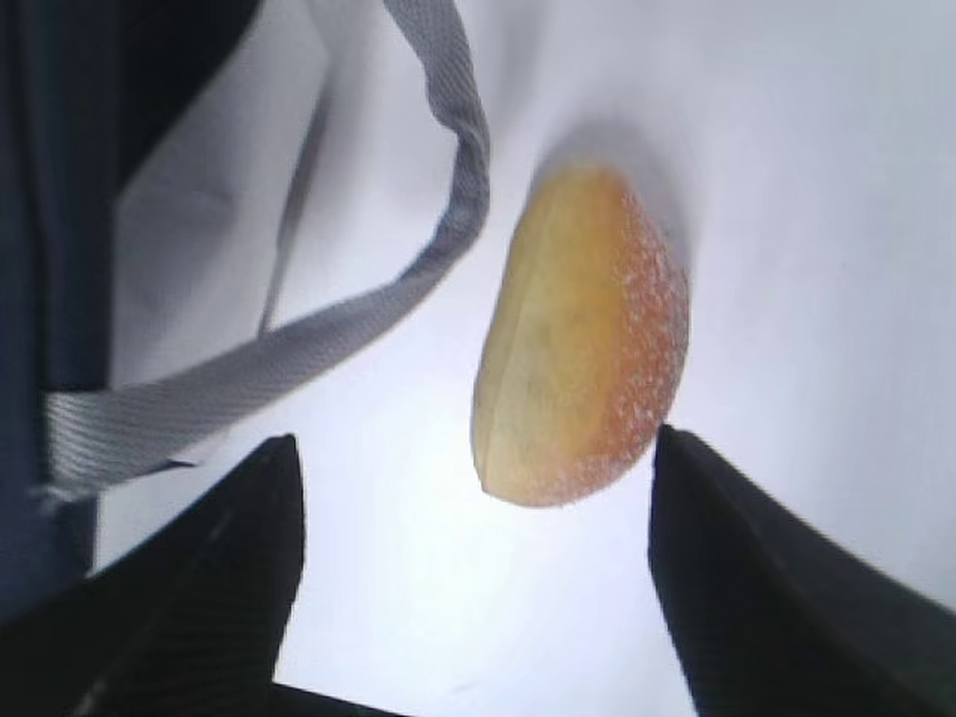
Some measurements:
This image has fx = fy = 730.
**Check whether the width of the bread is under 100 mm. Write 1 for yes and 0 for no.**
1

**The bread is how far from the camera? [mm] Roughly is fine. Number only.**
214

